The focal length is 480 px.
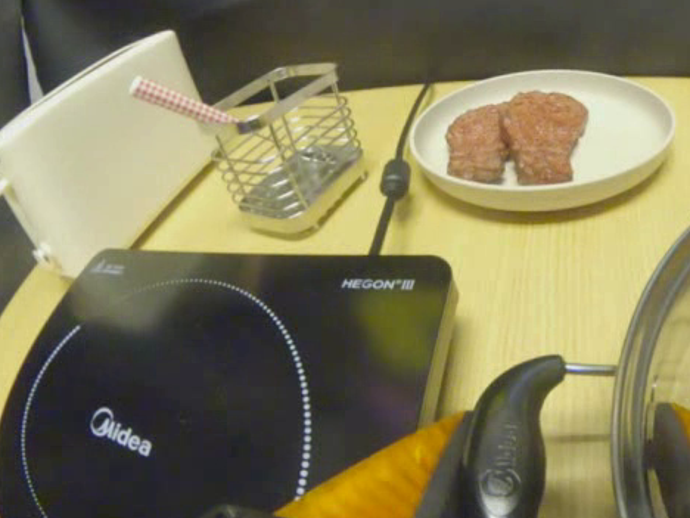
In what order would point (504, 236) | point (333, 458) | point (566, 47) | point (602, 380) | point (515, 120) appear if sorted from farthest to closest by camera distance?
point (566, 47)
point (515, 120)
point (504, 236)
point (602, 380)
point (333, 458)

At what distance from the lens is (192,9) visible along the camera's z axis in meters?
0.577

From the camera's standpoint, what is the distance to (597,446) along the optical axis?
17.9 centimetres

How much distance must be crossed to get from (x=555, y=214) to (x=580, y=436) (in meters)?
0.180

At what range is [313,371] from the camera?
0.195m

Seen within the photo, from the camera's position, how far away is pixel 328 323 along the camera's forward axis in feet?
0.693

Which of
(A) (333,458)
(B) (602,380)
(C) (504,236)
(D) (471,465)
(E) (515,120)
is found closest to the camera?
(D) (471,465)

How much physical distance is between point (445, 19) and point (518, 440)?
0.504m

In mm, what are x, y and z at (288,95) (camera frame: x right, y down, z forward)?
(-96, -249, 632)

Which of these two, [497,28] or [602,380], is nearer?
[602,380]

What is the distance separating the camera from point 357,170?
16.26 inches

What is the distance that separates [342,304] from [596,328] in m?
0.135

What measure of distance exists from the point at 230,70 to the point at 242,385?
0.576 metres

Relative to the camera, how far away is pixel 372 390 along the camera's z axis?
0.179 m

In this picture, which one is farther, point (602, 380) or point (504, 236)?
point (504, 236)

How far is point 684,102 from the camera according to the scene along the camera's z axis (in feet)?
1.142

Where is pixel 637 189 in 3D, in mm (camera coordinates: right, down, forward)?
(209, -57, 289)

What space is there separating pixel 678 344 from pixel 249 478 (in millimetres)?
180

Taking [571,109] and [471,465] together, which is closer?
[471,465]

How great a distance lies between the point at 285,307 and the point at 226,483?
0.320ft

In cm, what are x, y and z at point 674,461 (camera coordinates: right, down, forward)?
(7.7, 6.4, 9.1)

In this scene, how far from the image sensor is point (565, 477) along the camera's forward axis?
0.176 m

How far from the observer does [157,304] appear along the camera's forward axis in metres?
0.269
